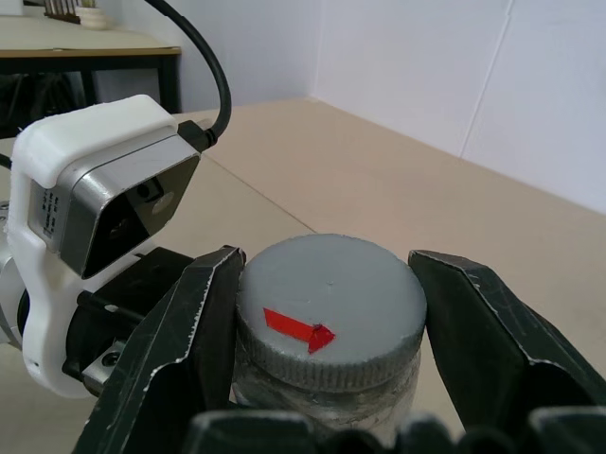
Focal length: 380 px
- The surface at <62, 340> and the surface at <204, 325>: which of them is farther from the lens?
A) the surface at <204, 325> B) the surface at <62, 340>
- B
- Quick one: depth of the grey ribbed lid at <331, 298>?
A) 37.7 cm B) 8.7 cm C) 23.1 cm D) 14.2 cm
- B
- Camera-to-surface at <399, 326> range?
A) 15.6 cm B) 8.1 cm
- B
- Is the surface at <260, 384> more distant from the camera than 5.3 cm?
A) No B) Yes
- B
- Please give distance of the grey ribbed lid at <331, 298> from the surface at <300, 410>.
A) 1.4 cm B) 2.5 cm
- B
